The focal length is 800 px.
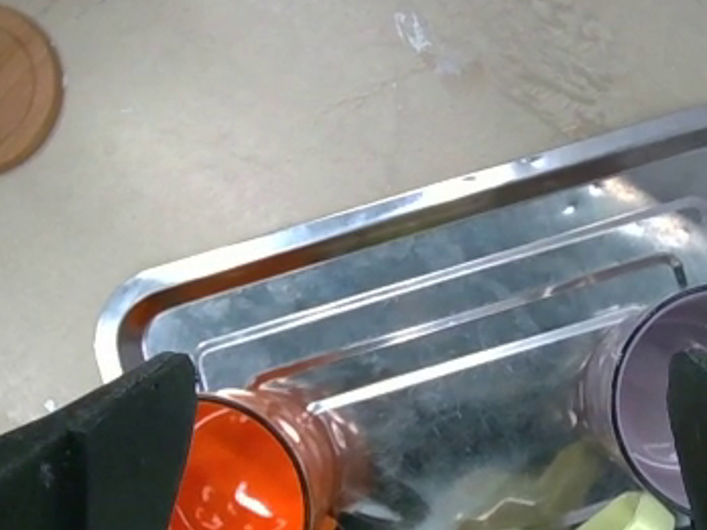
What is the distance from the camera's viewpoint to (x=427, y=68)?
15.94 inches

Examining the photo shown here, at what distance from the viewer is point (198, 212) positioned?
0.412m

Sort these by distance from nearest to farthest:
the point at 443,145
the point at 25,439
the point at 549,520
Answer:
the point at 25,439 < the point at 549,520 < the point at 443,145

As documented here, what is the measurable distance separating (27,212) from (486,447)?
0.260m

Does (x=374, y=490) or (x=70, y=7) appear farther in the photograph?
(x=70, y=7)

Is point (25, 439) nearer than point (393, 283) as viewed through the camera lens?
Yes

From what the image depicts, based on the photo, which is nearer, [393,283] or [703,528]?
[703,528]

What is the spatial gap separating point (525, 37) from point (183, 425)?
0.316 metres

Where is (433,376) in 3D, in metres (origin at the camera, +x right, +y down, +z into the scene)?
(0.040, 0.055, 0.387)

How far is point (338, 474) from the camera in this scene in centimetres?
38.6

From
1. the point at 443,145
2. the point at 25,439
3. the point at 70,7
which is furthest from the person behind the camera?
the point at 70,7

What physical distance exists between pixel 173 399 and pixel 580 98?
31.0 centimetres

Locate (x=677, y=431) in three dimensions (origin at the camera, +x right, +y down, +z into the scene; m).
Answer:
(0.059, 0.030, 0.139)

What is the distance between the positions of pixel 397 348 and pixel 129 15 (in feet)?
0.728

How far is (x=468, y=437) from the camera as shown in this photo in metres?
0.382

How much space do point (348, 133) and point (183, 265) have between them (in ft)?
0.343

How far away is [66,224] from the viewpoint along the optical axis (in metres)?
0.420

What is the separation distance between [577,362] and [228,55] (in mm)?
235

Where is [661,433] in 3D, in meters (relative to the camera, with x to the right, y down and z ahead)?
(0.119, 0.066, 0.298)

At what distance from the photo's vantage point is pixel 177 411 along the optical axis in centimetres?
14.3

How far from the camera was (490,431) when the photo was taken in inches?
15.00

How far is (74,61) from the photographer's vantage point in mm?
429

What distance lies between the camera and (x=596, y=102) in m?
0.392
